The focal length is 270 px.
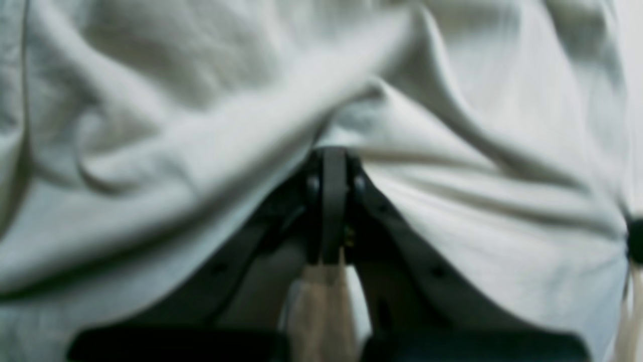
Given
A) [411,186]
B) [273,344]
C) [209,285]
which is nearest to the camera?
[273,344]

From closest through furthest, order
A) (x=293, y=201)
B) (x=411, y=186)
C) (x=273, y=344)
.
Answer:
1. (x=273, y=344)
2. (x=293, y=201)
3. (x=411, y=186)

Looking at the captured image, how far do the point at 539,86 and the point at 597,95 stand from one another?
0.057 metres

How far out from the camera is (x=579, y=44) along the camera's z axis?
187mm

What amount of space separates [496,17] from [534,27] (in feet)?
0.108

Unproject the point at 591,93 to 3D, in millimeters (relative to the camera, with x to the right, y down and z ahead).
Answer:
(189, -65, 191)

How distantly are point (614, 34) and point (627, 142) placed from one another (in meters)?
0.079

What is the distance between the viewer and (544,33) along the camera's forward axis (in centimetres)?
17.6

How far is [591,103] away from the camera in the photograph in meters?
0.191

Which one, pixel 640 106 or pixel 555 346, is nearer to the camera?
pixel 555 346

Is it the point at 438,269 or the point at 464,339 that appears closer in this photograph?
the point at 464,339

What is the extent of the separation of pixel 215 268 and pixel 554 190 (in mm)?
214

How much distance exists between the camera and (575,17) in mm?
185

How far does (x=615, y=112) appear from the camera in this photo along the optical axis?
0.642 feet

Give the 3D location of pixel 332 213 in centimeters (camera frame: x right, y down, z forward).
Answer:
(0.2, 1.1, 9.9)

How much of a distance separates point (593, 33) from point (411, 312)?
0.821 ft

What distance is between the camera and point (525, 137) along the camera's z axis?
0.172 m

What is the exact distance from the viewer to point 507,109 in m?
0.172

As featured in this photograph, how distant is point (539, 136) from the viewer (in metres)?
0.176

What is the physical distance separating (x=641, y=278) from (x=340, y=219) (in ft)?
0.819

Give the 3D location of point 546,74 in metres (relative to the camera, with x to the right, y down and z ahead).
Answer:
(0.146, -0.073, 0.179)

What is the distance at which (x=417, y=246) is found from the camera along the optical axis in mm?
71
